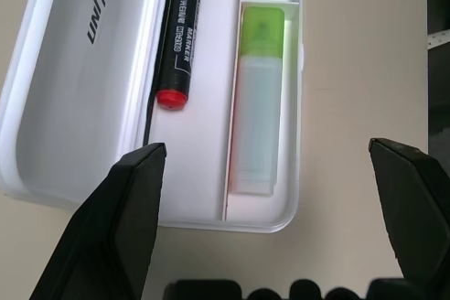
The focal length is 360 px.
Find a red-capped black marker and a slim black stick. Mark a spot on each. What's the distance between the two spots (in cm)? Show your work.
Red-capped black marker: pixel (184, 24), depth ~ 21.0 cm
Slim black stick: pixel (161, 58), depth ~ 20.6 cm
Gap across the image ~ 2.4 cm
Depth gap = 21.0 - 20.6 = 0.4 cm
Straight-line distance = sqrt(gap across the image**2 + depth gap**2) = sqrt(2.4**2 + 0.4**2) = 2.4 cm
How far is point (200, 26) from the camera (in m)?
0.224
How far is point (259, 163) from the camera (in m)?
0.193
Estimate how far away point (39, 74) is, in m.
0.121
